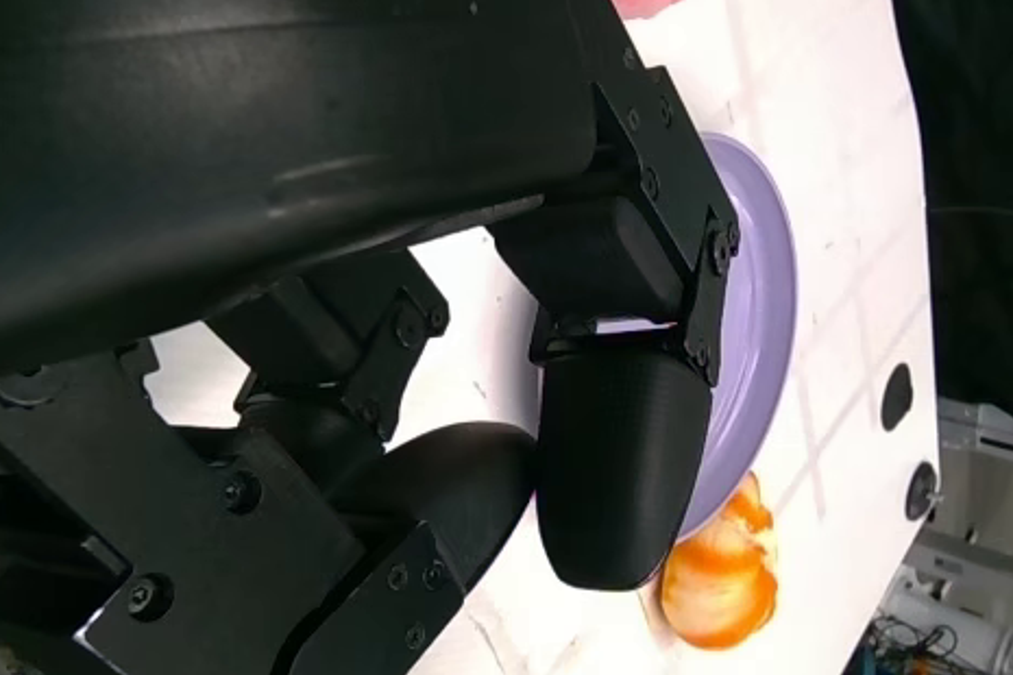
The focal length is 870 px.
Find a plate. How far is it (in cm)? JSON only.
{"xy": [741, 314], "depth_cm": 45.7}
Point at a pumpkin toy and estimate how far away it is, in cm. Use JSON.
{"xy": [719, 567], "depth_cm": 44.8}
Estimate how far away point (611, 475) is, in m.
0.124
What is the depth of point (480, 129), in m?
0.079
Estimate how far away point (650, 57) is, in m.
0.365
